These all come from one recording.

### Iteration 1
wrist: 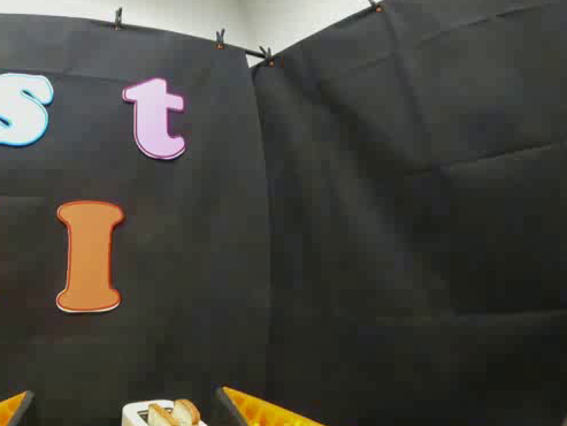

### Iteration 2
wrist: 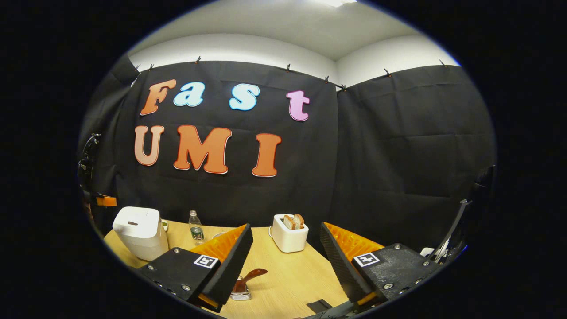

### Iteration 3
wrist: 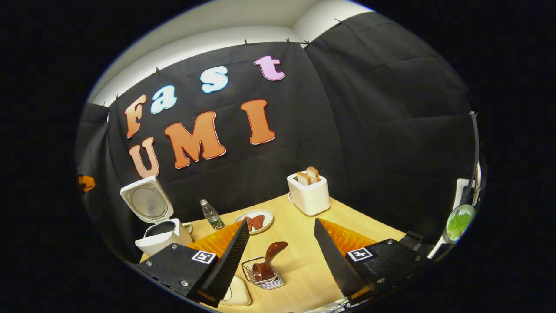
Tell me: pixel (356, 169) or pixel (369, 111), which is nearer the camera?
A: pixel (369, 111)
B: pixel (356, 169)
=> A
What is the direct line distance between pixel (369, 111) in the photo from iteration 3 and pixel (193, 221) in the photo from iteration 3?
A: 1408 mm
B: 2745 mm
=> A
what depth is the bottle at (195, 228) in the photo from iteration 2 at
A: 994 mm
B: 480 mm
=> B
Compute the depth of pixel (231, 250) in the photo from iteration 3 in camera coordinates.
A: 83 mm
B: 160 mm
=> A
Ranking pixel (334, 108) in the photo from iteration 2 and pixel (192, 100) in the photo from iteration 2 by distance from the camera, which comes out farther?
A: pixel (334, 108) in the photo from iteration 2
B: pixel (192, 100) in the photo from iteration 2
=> A
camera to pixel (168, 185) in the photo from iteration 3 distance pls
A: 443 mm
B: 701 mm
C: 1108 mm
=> B
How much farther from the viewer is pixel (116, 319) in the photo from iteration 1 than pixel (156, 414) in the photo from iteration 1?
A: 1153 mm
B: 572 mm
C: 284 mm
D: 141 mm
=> C
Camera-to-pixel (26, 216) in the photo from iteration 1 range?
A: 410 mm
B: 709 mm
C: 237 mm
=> B
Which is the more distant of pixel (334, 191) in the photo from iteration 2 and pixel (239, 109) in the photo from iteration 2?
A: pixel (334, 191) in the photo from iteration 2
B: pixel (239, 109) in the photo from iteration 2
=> A
